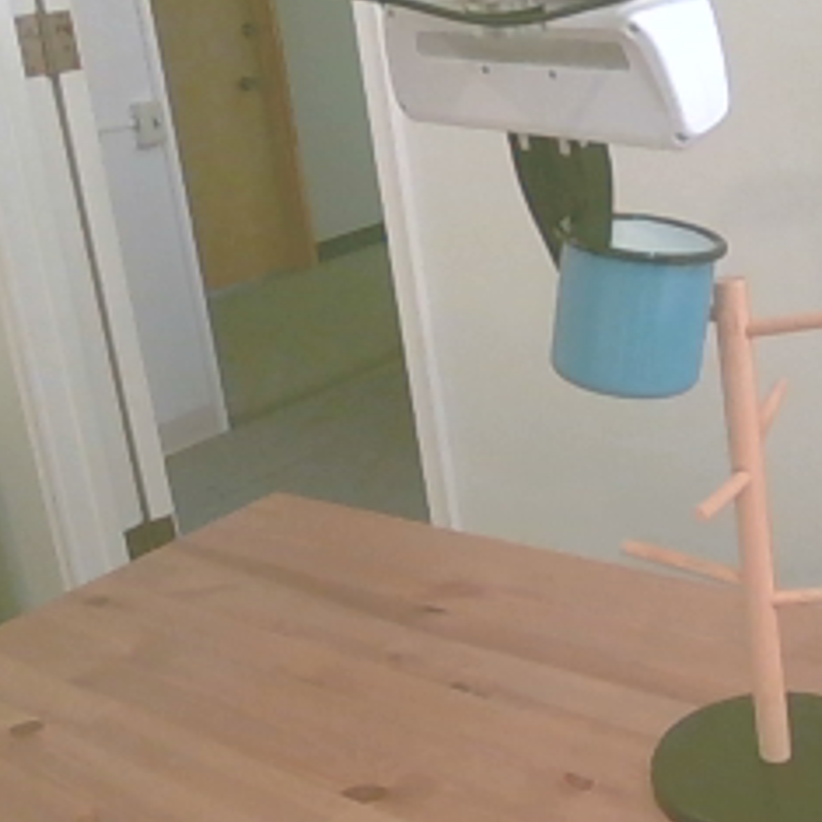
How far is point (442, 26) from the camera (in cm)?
71.3
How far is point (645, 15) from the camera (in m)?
0.61
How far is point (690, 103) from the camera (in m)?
0.63
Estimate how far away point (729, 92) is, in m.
0.65
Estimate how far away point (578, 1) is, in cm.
62.7
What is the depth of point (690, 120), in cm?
63.2
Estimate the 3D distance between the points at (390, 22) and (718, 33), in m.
0.19
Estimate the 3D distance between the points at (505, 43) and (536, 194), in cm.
8.6
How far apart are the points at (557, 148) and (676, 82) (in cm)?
10.1
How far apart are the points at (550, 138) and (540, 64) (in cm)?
4.5
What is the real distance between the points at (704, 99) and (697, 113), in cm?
0.8
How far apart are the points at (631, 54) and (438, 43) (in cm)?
12.6
